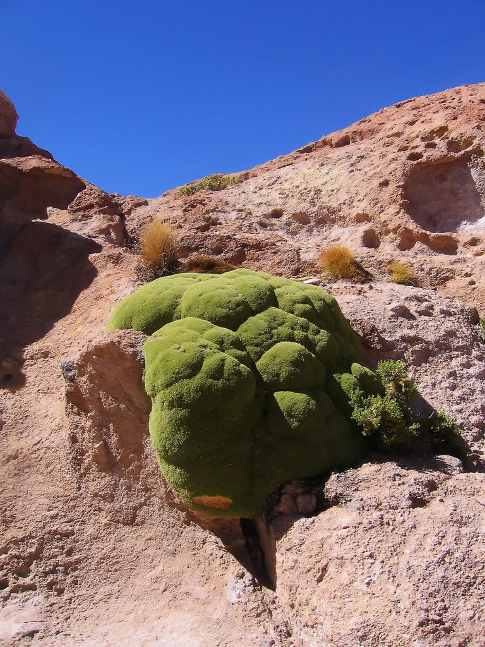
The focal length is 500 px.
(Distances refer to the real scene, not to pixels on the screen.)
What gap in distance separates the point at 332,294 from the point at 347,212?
2.95m

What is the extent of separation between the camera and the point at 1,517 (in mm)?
4512

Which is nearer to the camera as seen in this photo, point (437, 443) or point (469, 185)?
point (437, 443)

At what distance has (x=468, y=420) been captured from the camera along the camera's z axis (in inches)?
180

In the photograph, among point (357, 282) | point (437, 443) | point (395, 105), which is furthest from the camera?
point (395, 105)

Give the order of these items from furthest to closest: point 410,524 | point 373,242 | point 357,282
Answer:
point 373,242, point 357,282, point 410,524

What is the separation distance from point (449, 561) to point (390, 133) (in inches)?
330

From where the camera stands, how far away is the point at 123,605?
3857 mm

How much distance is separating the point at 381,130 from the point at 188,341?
7.85m

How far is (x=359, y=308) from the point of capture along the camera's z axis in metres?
5.65

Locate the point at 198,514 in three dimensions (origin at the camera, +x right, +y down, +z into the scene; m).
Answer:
(-0.39, 1.67, 4.39)

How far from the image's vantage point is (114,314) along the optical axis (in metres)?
5.08

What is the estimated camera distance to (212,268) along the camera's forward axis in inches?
288

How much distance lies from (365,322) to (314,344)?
4.16 feet

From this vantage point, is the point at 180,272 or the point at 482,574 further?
the point at 180,272

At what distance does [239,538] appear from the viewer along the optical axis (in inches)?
164

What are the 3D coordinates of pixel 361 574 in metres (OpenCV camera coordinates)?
(0.72, 1.53, 3.04)

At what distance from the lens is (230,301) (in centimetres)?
448

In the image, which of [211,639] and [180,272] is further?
[180,272]

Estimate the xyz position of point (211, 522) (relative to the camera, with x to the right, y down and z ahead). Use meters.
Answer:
(-0.27, 1.71, 4.29)

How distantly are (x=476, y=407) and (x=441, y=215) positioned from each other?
432 cm

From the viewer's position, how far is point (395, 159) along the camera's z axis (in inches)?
339

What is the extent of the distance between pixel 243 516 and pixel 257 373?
43.6 inches
